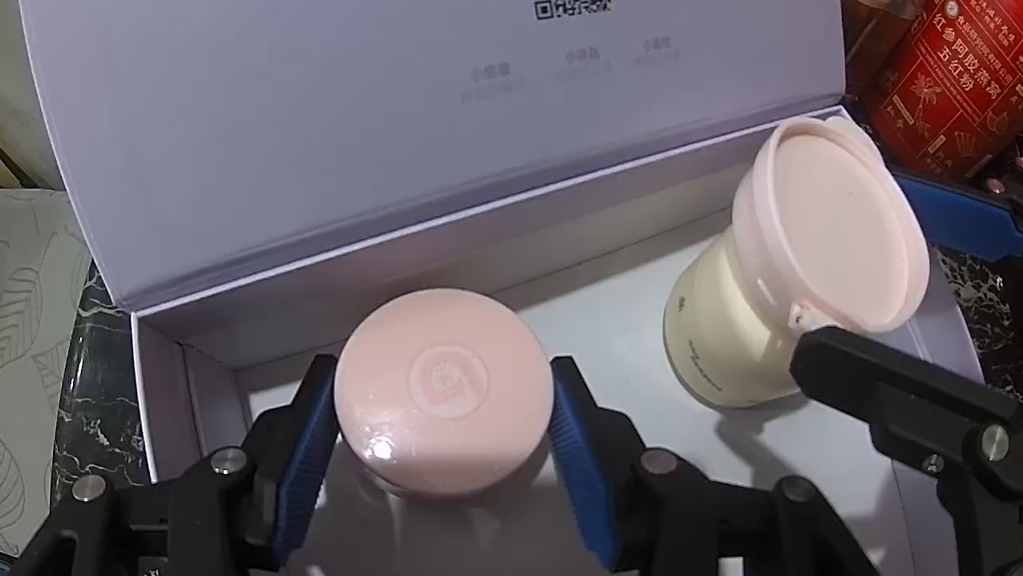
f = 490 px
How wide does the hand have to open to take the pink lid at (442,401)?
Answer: Approximately 0.049 meters
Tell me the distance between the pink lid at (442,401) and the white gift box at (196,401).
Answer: Approximately 0.062 meters
